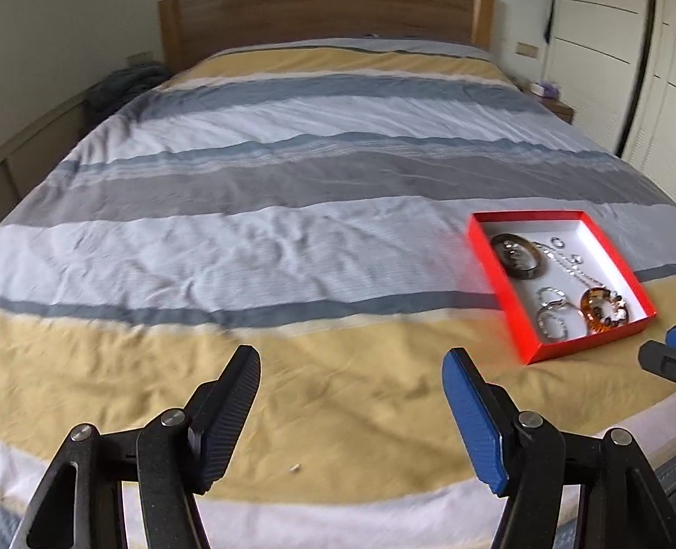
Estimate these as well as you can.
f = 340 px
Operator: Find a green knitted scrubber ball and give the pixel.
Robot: No green knitted scrubber ball in view, so I can't say.
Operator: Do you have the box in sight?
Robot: Yes.
